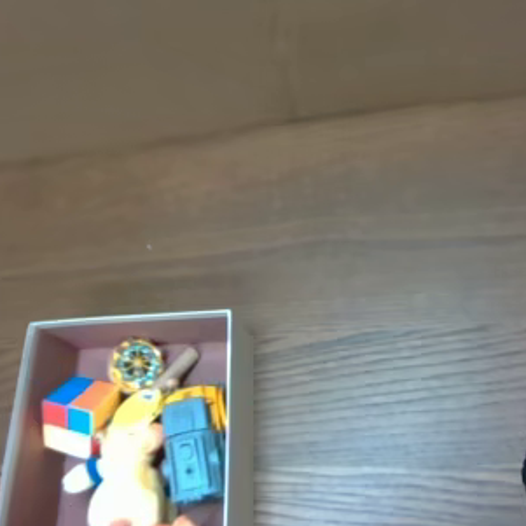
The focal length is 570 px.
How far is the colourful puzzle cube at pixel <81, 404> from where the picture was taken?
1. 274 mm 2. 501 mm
2. 501 mm

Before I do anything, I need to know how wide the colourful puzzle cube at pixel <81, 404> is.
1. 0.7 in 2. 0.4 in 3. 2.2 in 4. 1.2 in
3. 2.2 in

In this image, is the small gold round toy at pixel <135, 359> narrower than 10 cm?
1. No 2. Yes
2. Yes

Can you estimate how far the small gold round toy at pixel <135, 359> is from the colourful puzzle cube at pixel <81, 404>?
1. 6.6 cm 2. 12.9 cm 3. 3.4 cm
1. 6.6 cm

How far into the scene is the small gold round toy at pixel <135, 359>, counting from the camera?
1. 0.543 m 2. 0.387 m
1. 0.543 m

